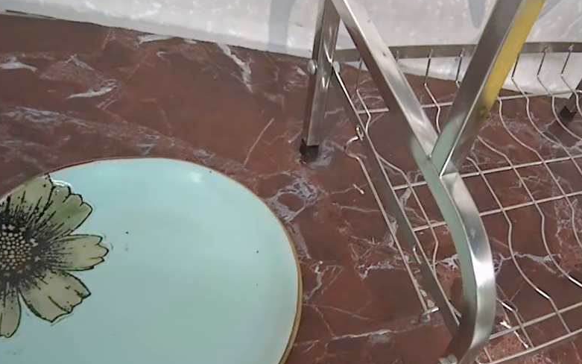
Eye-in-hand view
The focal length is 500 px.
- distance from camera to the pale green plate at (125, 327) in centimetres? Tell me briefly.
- 32.7 cm or so.
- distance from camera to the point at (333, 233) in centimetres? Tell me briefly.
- 39.7 cm or so.
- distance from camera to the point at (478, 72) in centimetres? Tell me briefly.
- 19.8 cm or so.
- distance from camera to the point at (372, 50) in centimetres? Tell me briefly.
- 28.9 cm or so.
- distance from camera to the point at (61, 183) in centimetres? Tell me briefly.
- 37.5 cm or so.
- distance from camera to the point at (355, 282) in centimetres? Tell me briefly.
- 37.1 cm or so.
